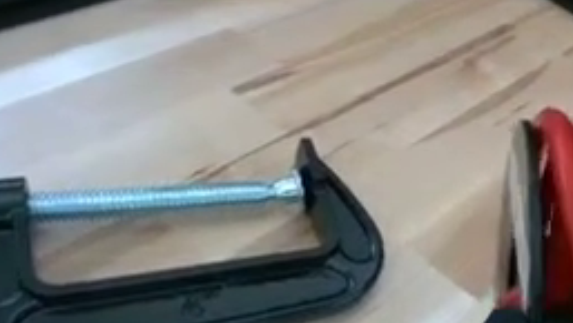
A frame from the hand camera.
Input: which one closer to camera, pixel (43,237) or pixel (478,186)? Return JSON.
Output: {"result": "pixel (43,237)"}
Input: Which is closer: pixel (175,279), pixel (333,47)? Return JSON.
Output: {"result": "pixel (175,279)"}
Input: Does the camera see pixel (357,5) at a greater distance than pixel (402,110)? Return JSON.
Output: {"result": true}
Input: Pixel (134,90) is how far from the camera? Measure in centimetres. Return JSON.
Output: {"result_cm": 38.5}
